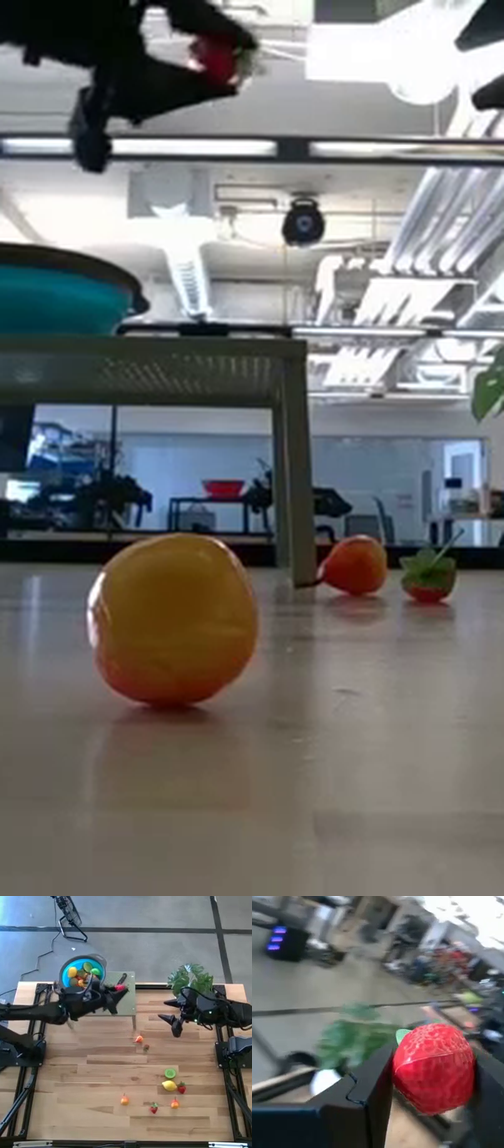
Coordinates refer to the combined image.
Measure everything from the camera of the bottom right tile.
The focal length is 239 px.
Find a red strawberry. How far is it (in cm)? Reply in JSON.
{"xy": [433, 1068], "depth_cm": 7.9}
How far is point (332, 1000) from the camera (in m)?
3.071
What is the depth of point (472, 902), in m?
4.629
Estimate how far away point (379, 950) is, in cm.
552.1
